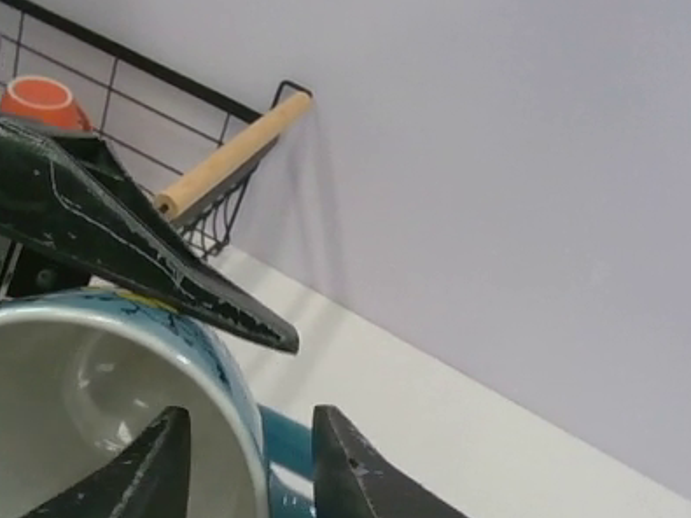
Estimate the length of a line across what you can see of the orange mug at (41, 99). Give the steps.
Real size: about 7.0 cm
Opposite edges: (6, 89), (83, 111)
Apparent size = sqrt((83 - 6)^2 + (111 - 89)^2) = 80 px
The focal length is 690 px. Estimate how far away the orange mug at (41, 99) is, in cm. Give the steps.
Distance from the camera = focal length * real size / apparent size = 690 * 7.0 / 80 = 60.4 cm
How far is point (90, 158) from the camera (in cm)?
22.3
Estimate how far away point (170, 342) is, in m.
0.13
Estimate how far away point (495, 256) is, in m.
0.63
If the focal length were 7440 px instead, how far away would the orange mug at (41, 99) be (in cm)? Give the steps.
Distance from the camera = focal length * real size / apparent size = 7440 * 7.0 / 80 = 651.0 cm
